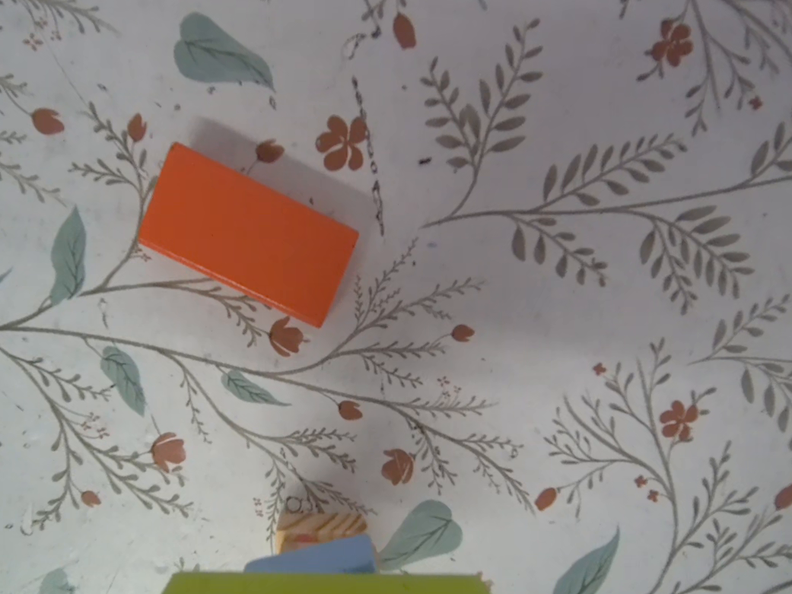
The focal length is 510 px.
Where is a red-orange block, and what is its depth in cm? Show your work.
Position in the image: (222, 224)
Opposite edges: (154, 191), (341, 279)
Size in pixels = √((341 − 154)² + (279 − 191)²) = 207 px
Real size ≈ 5.9 cm
Depth = focal length × real size / size in pixels = 510 × 5.9 / 207 = 14.5 cm
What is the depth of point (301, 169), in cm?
16.3
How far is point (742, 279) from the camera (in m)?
0.169
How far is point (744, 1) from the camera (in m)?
0.160
